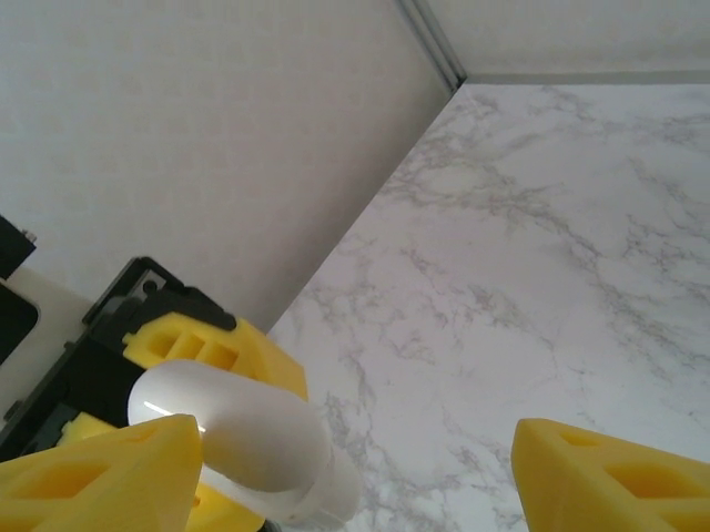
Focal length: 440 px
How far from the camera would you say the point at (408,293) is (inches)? approximately 23.5 inches
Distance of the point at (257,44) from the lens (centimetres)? approximately 63.8 centimetres
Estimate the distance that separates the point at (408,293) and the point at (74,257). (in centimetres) approximately 46.1 centimetres
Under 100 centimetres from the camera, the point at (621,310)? yes
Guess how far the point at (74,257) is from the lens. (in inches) approximately 23.5 inches
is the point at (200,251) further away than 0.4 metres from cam yes
